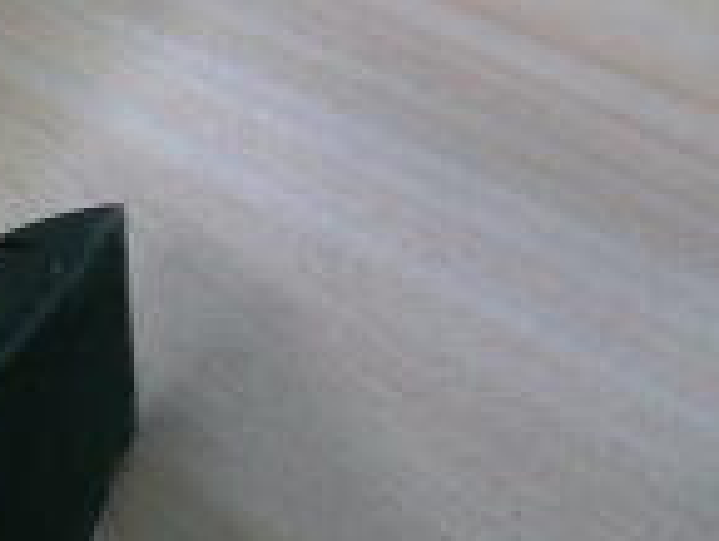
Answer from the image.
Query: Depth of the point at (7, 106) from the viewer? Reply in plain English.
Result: From where the picture was taken, the point at (7, 106) is about 12.4 centimeters away.
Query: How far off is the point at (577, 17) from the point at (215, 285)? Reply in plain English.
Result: distance from the point at (215, 285) to the point at (577, 17) is roughly 5.3 centimeters
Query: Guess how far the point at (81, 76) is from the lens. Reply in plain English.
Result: Looking through the camera, the point at (81, 76) is about 12.5 centimeters away.
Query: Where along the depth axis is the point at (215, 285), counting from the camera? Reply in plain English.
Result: The range from the camera to the point at (215, 285) is 11.3 centimeters.
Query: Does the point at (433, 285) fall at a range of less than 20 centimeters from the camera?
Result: Yes
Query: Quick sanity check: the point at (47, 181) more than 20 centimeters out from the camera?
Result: No
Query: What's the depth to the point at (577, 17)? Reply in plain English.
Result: The point at (577, 17) has a depth from the camera of 12.6 centimeters.
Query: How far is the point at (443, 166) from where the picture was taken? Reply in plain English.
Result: The range from the camera to the point at (443, 166) is 11.8 centimeters.
